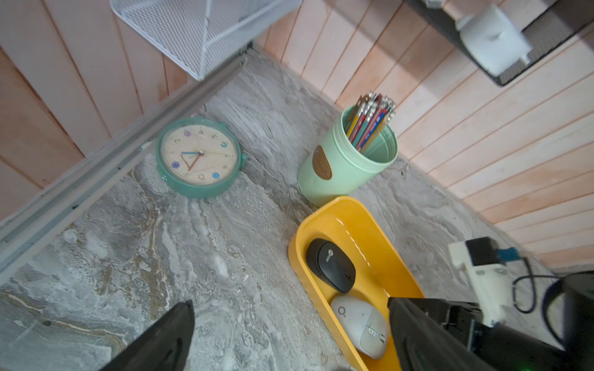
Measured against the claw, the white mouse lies right.
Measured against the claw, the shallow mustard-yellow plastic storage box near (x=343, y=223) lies right.
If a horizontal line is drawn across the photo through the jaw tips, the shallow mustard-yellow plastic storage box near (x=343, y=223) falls above it.
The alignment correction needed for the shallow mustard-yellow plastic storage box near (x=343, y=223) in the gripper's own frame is 102 mm to the right and 152 mm down.
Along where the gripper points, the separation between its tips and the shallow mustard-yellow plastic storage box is 274 mm.
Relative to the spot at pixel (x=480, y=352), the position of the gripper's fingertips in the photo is higher.
